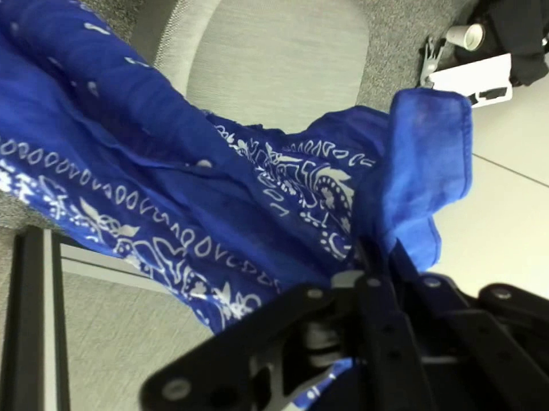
Question: I want to know how far the point at column 418, row 367 is from the camera.
Answer: Approx. 8.1 cm.

Question: Compute the depth of the point at column 245, row 30 in camera coordinates.
Answer: Approx. 79.3 cm.

Question: Estimate the distance between the camera and the point at column 357, row 41.
Answer: Approx. 90.4 cm.

Question: Find which of the point at column 313, row 372 and the point at column 81, row 357 lies farther from the camera.
Answer: The point at column 81, row 357.

Question: Is the point at column 345, row 204 or is the point at column 506, row 192 the farther one from the camera?
Answer: The point at column 506, row 192.

